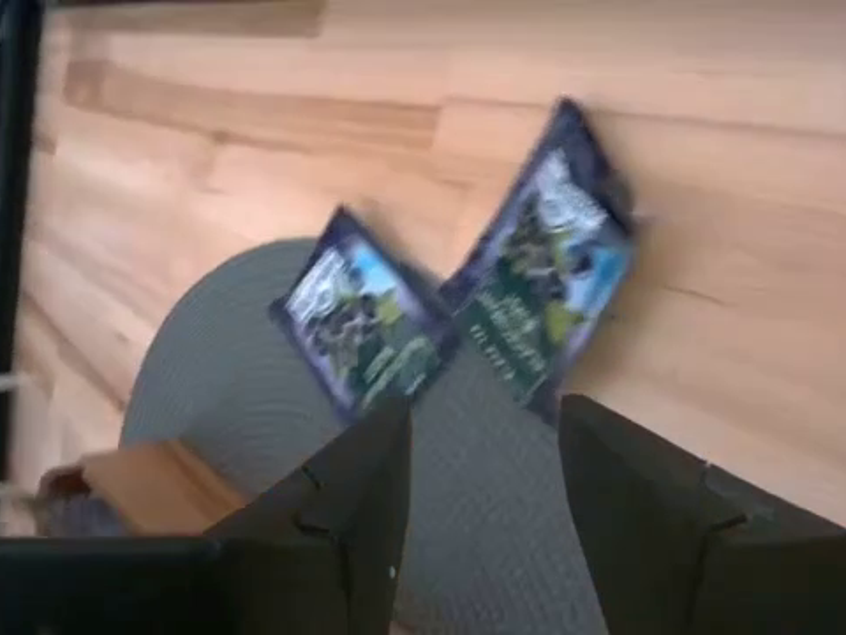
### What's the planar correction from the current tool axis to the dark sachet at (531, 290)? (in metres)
Jog 0.017 meters to the right and 0.006 meters up.

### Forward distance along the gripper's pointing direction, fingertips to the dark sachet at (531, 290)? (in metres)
The dark sachet at (531, 290): 0.062 meters.

